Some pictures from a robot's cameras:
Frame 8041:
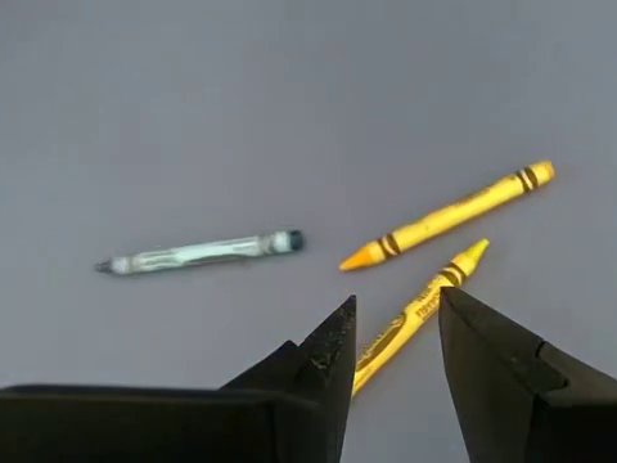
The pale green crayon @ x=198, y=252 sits eighteen centimetres from the camera.
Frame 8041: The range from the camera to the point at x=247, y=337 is seventeen centimetres.
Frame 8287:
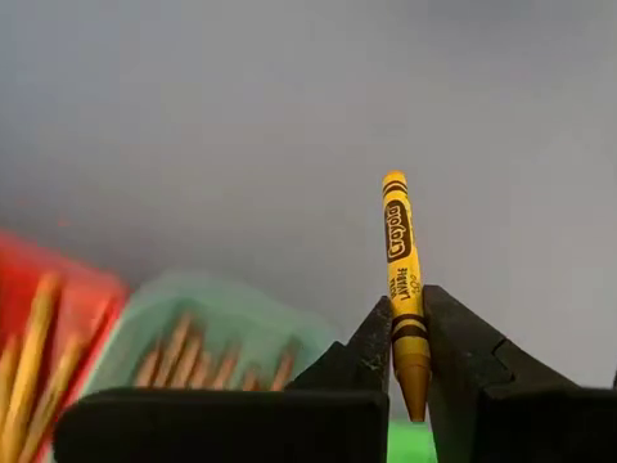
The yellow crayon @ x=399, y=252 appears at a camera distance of ten centimetres.
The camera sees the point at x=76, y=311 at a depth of twenty-two centimetres.
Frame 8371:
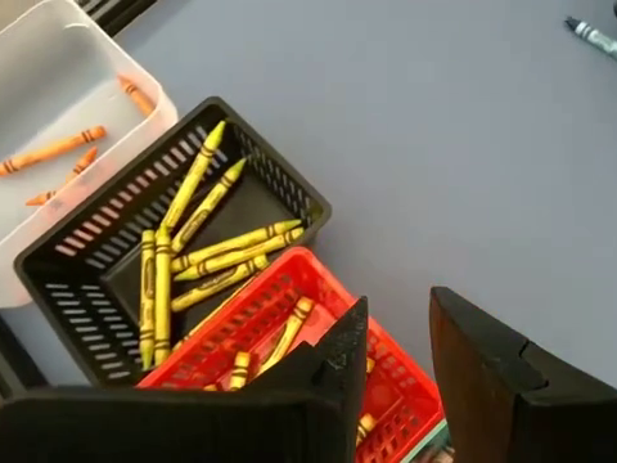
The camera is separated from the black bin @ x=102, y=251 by twenty-eight centimetres.
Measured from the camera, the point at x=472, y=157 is twenty-eight centimetres away.
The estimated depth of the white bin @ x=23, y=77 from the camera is thirty-two centimetres.
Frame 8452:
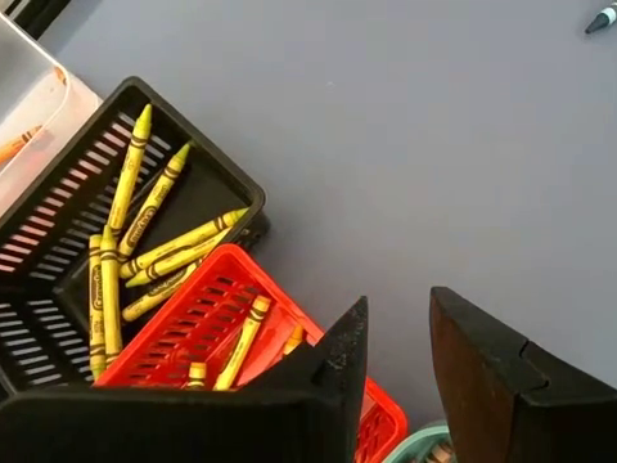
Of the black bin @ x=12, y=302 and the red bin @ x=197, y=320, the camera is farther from the black bin.
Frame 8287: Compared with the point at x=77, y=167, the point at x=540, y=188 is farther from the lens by six centimetres.
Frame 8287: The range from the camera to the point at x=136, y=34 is twenty-four centimetres.
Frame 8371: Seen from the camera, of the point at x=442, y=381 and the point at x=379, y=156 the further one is the point at x=379, y=156.
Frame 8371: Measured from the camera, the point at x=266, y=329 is twenty-six centimetres away.
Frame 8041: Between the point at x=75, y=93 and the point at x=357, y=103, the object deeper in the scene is the point at x=75, y=93.
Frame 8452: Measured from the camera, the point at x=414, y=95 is twenty-four centimetres away.
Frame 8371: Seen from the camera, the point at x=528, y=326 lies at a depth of twenty-four centimetres.
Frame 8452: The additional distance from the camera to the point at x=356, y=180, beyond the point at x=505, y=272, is three centimetres.
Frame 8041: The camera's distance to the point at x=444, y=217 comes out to sixteen centimetres.
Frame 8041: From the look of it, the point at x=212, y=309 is eighteen centimetres from the camera.
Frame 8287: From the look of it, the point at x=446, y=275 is twenty-seven centimetres from the camera.
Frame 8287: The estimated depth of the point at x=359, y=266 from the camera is twenty-six centimetres.
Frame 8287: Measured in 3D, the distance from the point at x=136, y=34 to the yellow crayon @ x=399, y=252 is twenty-one centimetres.
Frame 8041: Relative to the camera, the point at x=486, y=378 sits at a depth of seven centimetres.
